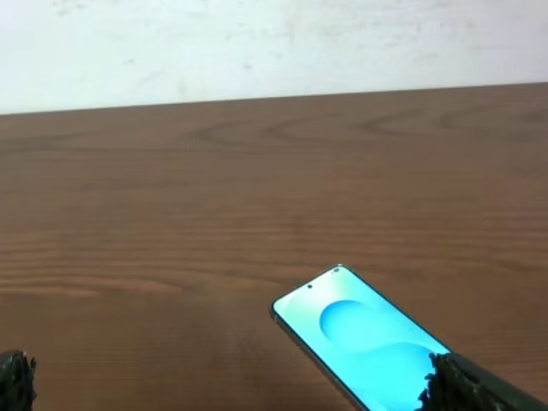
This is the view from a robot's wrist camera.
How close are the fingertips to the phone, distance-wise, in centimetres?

20.1

